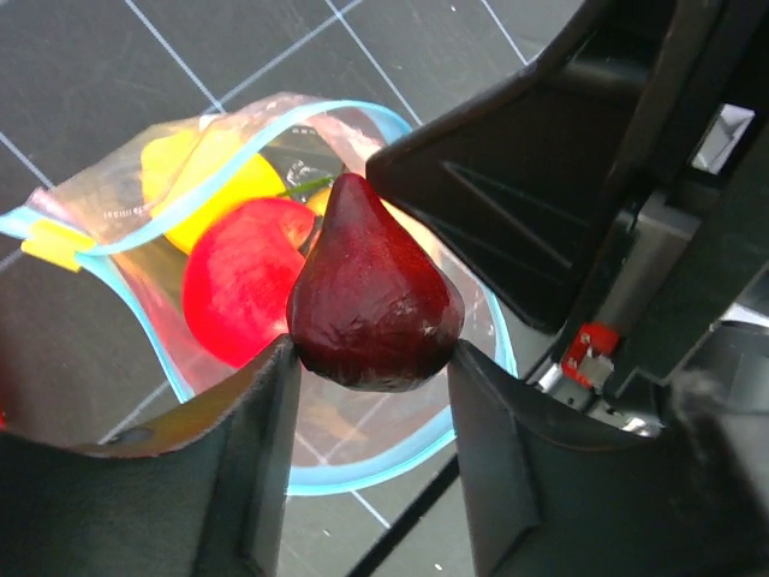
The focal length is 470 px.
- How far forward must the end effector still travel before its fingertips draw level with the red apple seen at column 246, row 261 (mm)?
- 48 mm
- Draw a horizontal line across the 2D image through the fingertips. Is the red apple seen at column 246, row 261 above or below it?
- Above
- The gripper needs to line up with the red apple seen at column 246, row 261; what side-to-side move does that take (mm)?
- Left by 52 mm
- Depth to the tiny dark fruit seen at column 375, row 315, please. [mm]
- 121 mm
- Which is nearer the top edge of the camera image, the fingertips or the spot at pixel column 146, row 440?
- The fingertips
